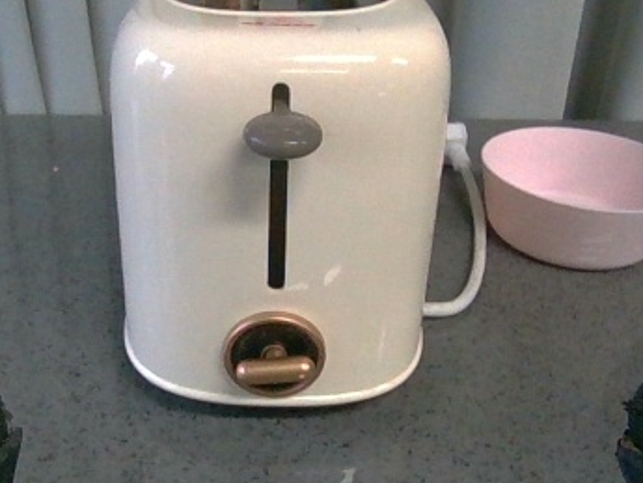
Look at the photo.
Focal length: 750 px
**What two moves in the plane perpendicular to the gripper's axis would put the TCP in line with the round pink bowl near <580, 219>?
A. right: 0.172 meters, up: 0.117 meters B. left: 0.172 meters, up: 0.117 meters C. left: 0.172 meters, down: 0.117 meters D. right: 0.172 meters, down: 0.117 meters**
D.

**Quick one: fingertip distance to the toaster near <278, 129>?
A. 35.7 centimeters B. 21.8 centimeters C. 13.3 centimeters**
C.

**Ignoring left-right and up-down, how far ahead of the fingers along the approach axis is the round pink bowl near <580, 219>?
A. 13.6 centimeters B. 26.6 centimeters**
B.

